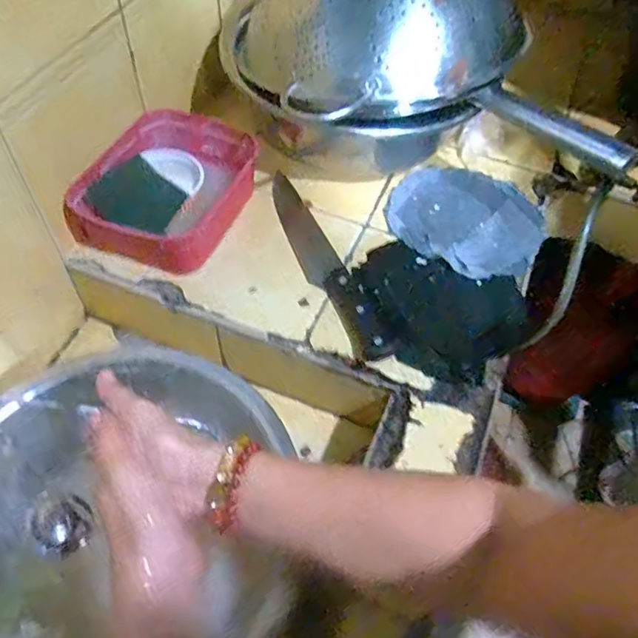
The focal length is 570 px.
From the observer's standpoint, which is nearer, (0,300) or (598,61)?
(0,300)

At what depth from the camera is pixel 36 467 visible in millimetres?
533

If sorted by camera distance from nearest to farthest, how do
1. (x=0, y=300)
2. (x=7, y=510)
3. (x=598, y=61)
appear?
(x=7, y=510), (x=0, y=300), (x=598, y=61)

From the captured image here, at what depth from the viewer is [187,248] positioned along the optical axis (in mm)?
644

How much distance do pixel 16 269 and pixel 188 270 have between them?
0.561ft

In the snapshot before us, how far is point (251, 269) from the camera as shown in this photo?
2.139 ft

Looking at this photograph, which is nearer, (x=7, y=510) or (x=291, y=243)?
(x=7, y=510)

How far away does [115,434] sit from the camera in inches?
14.35

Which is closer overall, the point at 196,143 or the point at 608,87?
the point at 196,143

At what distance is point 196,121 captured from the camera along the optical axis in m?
0.703

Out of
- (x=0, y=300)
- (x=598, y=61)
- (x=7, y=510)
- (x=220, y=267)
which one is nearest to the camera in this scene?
(x=7, y=510)

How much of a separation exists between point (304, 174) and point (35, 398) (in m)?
0.414

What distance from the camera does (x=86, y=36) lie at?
1.827 feet

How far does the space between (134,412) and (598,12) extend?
805mm

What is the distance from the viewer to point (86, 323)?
0.716 m

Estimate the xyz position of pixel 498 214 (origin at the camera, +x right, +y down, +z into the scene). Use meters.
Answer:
(0.222, -0.129, 0.708)

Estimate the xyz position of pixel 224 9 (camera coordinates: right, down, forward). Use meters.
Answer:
(-0.126, -0.413, 0.765)

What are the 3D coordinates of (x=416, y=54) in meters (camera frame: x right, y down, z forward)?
(0.117, -0.318, 0.689)

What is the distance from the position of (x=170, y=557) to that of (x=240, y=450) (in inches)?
3.41

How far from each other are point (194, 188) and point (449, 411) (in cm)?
37.9

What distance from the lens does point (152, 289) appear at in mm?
629

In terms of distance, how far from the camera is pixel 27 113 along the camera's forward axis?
1.746 ft

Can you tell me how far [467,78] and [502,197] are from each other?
0.565ft
